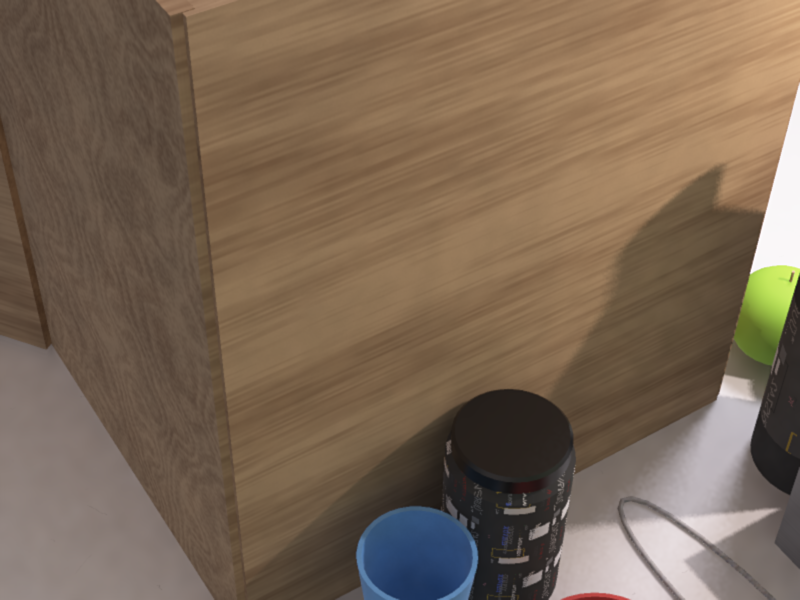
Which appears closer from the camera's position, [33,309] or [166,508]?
[166,508]

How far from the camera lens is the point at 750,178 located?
2.972 feet

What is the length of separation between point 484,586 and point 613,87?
33.1 centimetres

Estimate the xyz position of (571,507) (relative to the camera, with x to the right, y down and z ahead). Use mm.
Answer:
(121, 147, 998)

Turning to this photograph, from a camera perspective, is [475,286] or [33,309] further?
[33,309]

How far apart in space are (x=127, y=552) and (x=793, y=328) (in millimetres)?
473

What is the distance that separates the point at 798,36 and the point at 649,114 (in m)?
0.113

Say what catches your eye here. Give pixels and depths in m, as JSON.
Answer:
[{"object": "jar", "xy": [511, 490], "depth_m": 0.833}]

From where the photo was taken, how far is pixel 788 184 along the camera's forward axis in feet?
4.131

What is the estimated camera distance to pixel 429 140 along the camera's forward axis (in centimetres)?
71.4

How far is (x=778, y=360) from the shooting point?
966 millimetres

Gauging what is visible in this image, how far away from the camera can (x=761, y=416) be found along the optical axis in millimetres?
1008

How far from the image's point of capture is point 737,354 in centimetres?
110.8

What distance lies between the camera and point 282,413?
2.575ft

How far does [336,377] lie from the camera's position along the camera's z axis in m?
0.792

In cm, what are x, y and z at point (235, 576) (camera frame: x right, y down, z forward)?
(-10.1, 16.9, 86.4)

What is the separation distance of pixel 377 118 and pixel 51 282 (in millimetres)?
413

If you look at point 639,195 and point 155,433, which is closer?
point 639,195
